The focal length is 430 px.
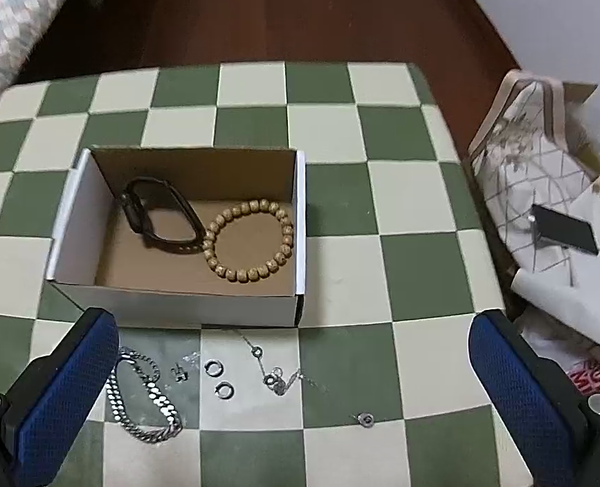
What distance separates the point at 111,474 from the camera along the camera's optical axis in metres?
0.264

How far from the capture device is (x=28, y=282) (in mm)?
328

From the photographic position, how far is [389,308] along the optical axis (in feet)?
1.114

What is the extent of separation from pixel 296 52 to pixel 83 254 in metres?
1.013

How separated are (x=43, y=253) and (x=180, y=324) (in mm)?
151

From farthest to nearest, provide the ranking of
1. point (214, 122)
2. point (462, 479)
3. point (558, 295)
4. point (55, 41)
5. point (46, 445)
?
1. point (55, 41)
2. point (558, 295)
3. point (214, 122)
4. point (462, 479)
5. point (46, 445)

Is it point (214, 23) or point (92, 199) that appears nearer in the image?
point (92, 199)

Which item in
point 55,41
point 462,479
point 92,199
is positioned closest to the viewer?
point 462,479

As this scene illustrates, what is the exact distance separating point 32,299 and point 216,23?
1143 millimetres

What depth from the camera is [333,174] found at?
1.302 ft

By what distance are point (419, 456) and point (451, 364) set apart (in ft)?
0.257

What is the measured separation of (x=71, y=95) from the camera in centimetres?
43.3

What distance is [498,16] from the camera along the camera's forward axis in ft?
3.652

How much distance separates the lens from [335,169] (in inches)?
15.74

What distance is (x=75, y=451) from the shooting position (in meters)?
0.269

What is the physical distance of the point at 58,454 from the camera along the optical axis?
2.86 inches

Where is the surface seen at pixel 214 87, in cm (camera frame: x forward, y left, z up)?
(44.4, 9.5, 17.1)

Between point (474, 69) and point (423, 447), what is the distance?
1.198 meters

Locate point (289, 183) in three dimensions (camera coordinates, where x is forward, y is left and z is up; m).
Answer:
(0.356, 0.009, 0.050)

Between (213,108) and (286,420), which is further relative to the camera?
(213,108)

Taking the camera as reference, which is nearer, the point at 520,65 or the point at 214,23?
the point at 520,65

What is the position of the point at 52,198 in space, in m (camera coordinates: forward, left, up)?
(0.369, 0.244, 0.039)

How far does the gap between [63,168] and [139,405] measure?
251mm
